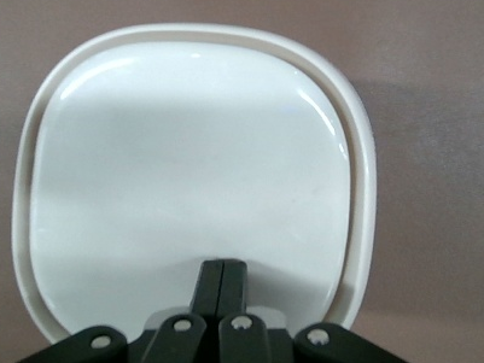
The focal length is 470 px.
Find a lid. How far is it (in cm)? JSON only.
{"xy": [184, 146], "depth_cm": 16.6}
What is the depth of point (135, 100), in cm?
16.6
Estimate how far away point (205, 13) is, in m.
0.302
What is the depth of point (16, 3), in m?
0.320
